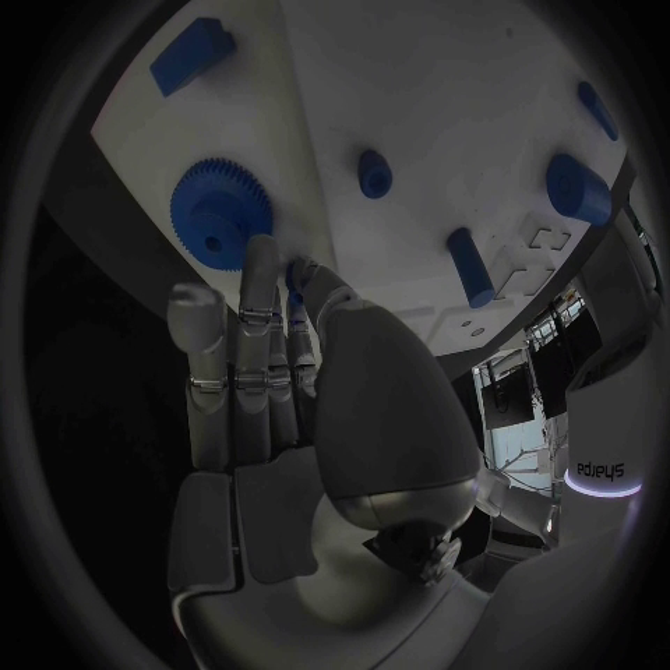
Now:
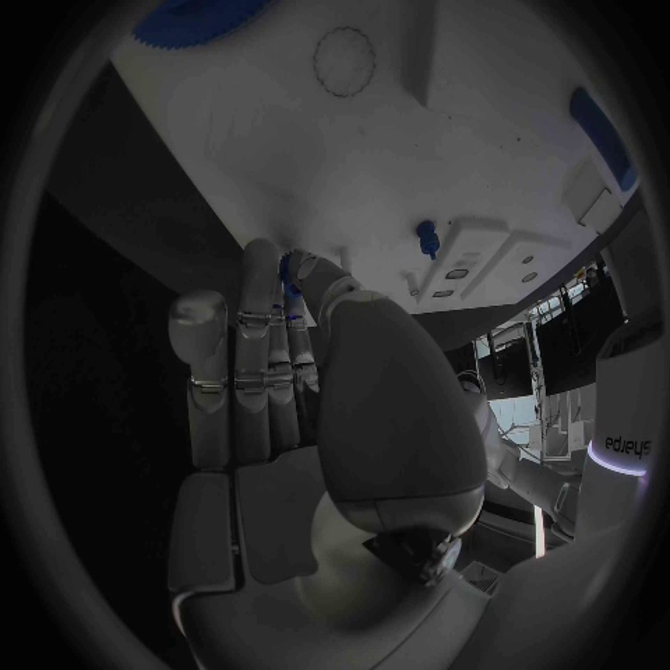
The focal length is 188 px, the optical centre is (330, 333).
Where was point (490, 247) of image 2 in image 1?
[427, 323]
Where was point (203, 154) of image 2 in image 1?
[234, 298]
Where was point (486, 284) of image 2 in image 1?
[438, 342]
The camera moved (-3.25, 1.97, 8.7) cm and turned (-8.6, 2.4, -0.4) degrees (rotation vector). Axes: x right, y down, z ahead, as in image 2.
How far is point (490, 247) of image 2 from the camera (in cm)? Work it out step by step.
Same point in image 1: (427, 323)
Lens distortion: too large to triangulate
Depth ≈ 12.2 cm
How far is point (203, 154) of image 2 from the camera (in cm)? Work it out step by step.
Same point in image 1: (234, 298)
Lens distortion: too large to triangulate
Depth ≈ 6.2 cm
